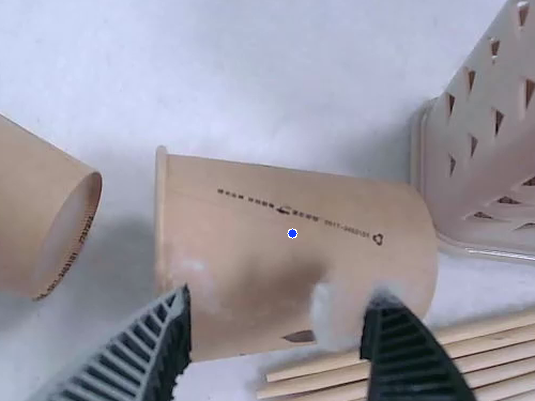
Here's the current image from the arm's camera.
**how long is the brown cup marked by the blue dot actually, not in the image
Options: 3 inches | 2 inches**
3 inches

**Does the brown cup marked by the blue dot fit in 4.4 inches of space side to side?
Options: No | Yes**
Yes

